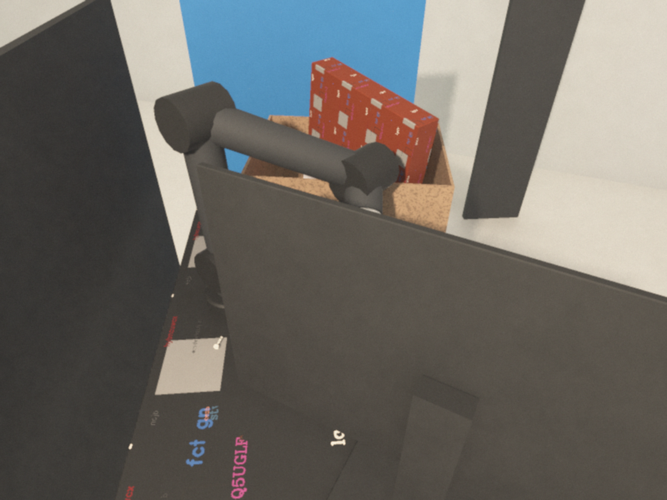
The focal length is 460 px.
the box at <369, 117> depth estimate - 85.7 centimetres
the surface at <418, 441> range from camera - 45.9 centimetres
excess range of the surface at <495, 229> relative to the surface at <434, 166> - 150.3 centimetres
measured depth of the surface at <494, 263> - 33.3 centimetres
less depth (the surface at <96, 382> vs the surface at <566, 37>) - The surface at <96, 382>
estimated 3D distance, the surface at <434, 166> to the surface at <418, 441> - 72.5 centimetres
the surface at <359, 96> depth from viewpoint - 85.4 centimetres
